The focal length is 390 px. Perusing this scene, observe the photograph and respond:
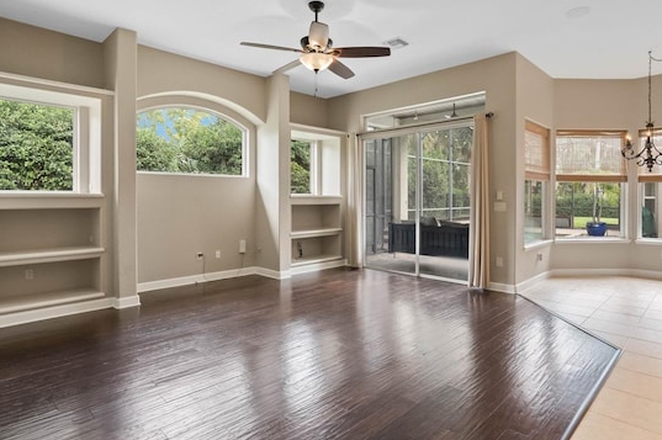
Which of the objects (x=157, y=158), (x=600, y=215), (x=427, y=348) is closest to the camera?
(x=427, y=348)

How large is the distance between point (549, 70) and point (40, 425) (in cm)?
699

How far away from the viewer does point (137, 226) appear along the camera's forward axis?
206 inches

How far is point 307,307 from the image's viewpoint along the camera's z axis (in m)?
4.68

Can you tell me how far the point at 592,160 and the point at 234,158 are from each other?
5865 mm

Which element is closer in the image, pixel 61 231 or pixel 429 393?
pixel 429 393

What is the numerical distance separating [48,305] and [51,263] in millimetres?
561

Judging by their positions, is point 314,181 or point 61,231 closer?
point 61,231

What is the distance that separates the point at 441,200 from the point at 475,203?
708 millimetres

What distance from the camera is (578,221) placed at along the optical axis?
6.54 m

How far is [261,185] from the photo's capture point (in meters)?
6.47

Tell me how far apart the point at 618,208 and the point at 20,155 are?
853 centimetres

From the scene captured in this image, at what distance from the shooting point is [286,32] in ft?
15.0

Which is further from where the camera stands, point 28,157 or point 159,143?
point 159,143

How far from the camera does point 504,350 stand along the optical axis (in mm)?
3356

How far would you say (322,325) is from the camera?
402 cm

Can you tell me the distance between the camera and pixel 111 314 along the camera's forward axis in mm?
4361

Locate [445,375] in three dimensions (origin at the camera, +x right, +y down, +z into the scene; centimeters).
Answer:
(84, 113, 291)

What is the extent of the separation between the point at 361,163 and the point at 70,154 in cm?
440

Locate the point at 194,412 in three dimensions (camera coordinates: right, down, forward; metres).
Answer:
(-0.83, 1.16, 2.42)

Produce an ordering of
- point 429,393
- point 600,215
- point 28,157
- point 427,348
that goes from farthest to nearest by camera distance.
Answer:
point 600,215
point 28,157
point 427,348
point 429,393

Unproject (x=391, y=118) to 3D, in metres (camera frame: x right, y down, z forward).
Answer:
(1.06, -1.77, 6.82)

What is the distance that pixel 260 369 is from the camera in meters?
3.02
